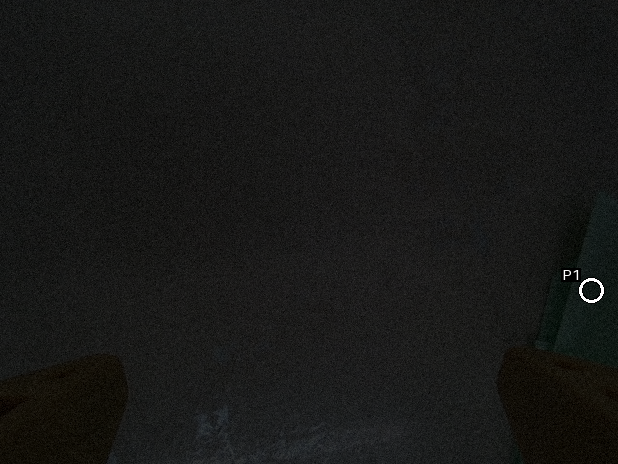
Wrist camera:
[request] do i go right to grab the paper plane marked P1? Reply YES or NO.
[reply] YES
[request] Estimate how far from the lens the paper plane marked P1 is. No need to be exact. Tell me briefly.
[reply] Roughly 248 millimeters.
